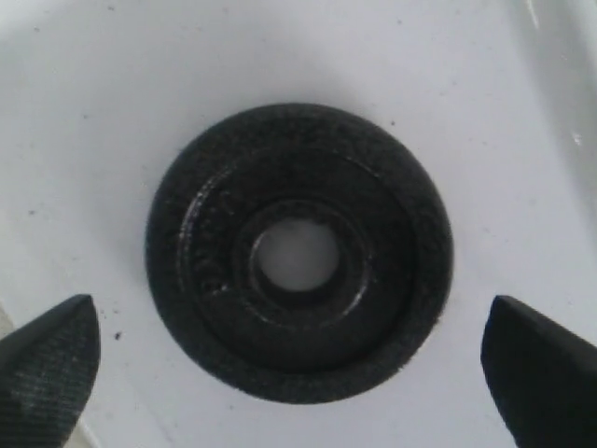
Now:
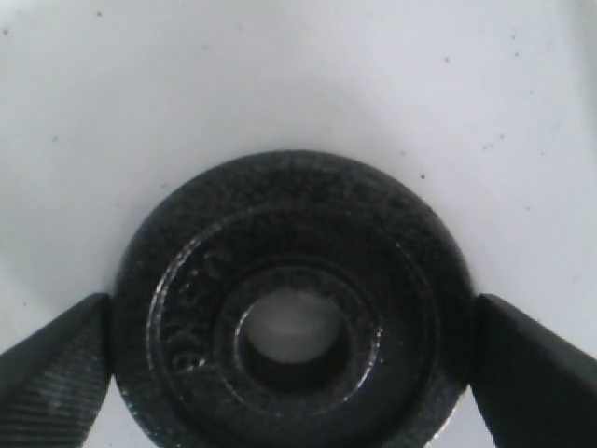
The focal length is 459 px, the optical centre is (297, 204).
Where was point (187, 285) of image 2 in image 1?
[208, 220]
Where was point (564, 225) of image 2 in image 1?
[513, 152]
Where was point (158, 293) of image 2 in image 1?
[184, 227]
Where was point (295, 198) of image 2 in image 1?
[289, 141]
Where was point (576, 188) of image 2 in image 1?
[519, 120]
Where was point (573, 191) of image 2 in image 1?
[517, 124]
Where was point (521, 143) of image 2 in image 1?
[470, 87]
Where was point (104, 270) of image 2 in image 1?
[142, 222]
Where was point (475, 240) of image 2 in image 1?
[441, 171]
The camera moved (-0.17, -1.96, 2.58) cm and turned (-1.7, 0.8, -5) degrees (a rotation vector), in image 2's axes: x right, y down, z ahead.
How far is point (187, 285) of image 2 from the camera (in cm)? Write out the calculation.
In image 1: (208, 220)
Lens distortion: small
Without the rotation = (208, 220) rotated by (1.7, -0.8, 5) degrees = (201, 198)
Shift in y = 198 - 285 = -87 px
Pixels from centre = 198 - 204 = -6 px
Depth = (focal length * move down - pixels from centre * move ahead) / shift = (459 * (-1.96) - (-6) * 2.58) / (-87) = (-899.64 - (-15.48)) / (-87) = -884.16 / (-87) = 10.2 cm
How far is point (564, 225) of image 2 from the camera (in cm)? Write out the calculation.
In image 1: (513, 152)
Lens distortion: small
Without the rotation = (513, 152) rotated by (1.7, -0.8, 5) degrees = (510, 157)
Shift in y = 157 - 225 = -68 px
Pixels from centre = 157 - 204 = -47 px
Depth = (focal length * move down - pixels from centre * move ahead) / shift = (459 * (-1.96) - (-47) * 2.58) / (-68) = (-899.64 - (-121.26)) / (-68) = -778.38 / (-68) = 11.4 cm
